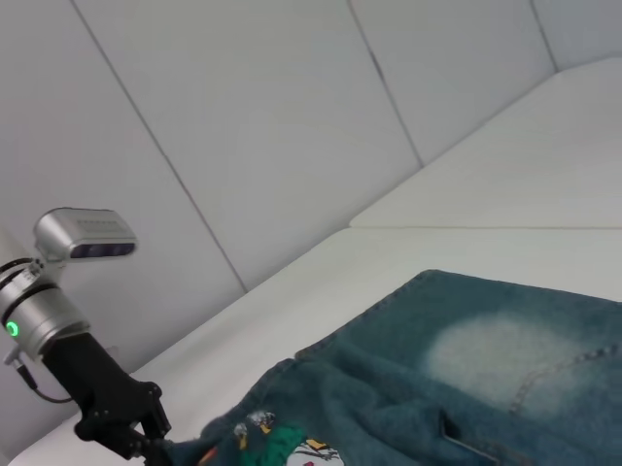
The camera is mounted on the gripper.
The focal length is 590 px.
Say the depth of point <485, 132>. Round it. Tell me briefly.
The range from the camera to point <485, 132> is 1.05 metres.
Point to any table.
<466, 215>
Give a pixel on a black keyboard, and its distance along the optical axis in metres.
No black keyboard in view, so I can't say.
